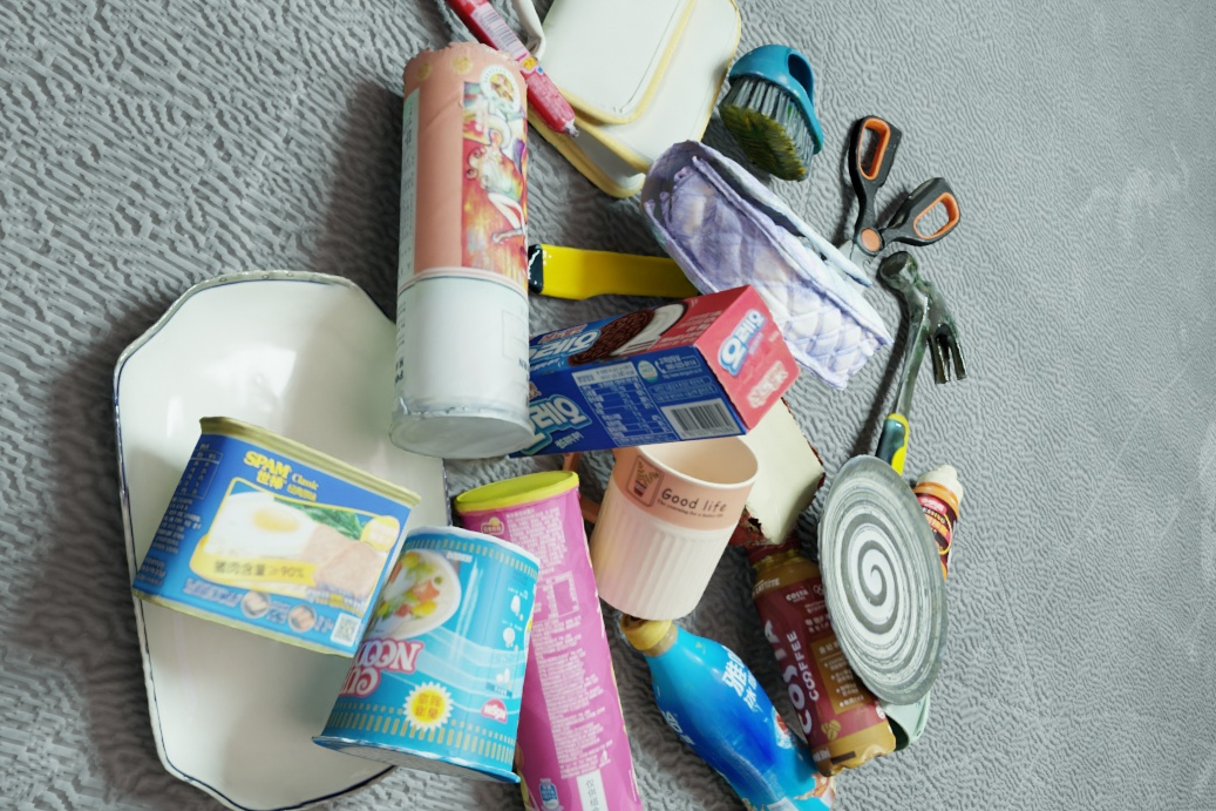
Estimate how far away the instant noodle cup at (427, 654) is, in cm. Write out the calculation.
Opposite edges: (459, 527), (414, 767)
True size parallel to the image plane: about 12.2 cm
Size in the image = sqrt((459 - 414)^2 + (767 - 527)^2) = 244 px
Focal length: about 1080 px
Depth = focal length * true size / size in the image = 1080 * 12.2 / 244 = 54.0 cm
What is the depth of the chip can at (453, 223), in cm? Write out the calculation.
Opposite edges: (460, 41), (460, 458)
True size parallel to the image plane: about 22.1 cm
Size in the image = 458 - 41 = 417 px
Depth = focal length * true size / size in the image = 1080 * 22.1 / 417 = 57.2 cm
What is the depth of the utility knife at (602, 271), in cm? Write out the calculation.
Opposite edges: (529, 270), (696, 289)
True size parallel to the image plane: about 11.1 cm
Size in the image = sqrt((696 - 529)^2 + (289 - 270)^2) = 168 px
Depth = focal length * true size / size in the image = 1080 * 11.1 / 168 = 71.4 cm
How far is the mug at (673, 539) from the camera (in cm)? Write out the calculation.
Opposite edges: (671, 442), (671, 621)
True size parallel to the image plane: about 11.0 cm
Size in the image = 621 - 442 = 179 px
Depth = focal length * true size / size in the image = 1080 * 11.0 / 179 = 66.4 cm
